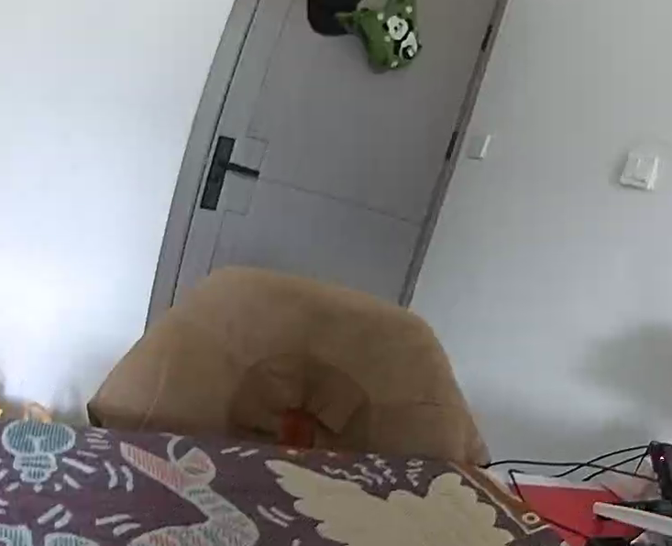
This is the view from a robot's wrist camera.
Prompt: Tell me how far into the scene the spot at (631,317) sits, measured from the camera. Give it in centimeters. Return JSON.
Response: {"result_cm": 113.5}

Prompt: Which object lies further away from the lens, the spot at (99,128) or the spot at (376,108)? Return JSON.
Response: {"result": "spot at (376,108)"}

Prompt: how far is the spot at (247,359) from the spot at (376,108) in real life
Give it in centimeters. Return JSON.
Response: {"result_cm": 127.0}

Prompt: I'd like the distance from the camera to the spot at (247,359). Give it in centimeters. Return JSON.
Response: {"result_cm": 80.0}

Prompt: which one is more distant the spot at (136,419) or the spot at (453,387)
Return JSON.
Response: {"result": "spot at (453,387)"}

